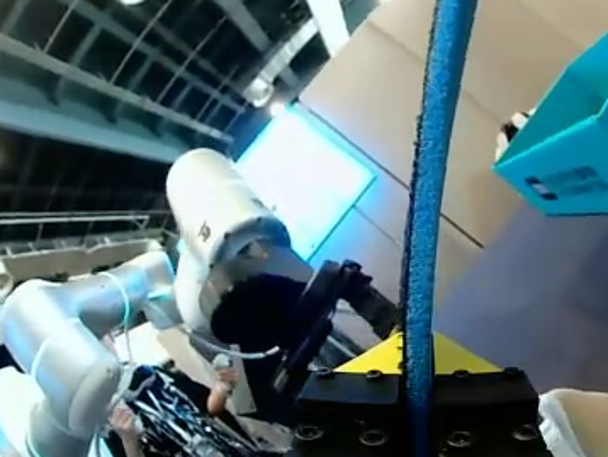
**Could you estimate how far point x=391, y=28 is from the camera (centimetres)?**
186.1

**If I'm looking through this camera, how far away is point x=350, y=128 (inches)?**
78.7

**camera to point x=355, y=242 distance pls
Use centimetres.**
190.9

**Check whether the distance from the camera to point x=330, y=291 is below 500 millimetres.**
yep

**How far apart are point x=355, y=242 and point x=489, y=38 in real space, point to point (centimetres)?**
145.5

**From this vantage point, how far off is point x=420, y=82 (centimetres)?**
185.6

